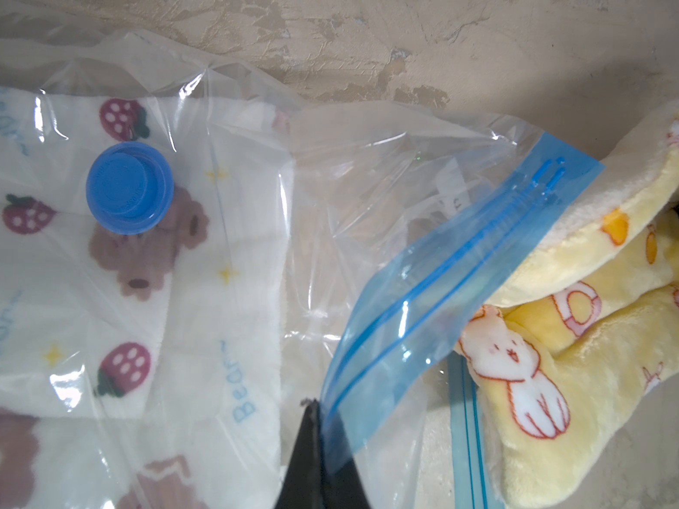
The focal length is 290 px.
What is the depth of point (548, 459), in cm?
17.4
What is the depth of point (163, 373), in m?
0.198
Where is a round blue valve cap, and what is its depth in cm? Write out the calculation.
Position in the image: (130, 186)
Endpoints: (130, 141), (130, 234)
Size in the image = 234 - 141 = 93 px
Physical size ≈ 5.9 cm
Depth = focal length · physical size / size in the image = 290 · 5.9 / 93 = 18.4 cm
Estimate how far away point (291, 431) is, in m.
0.214
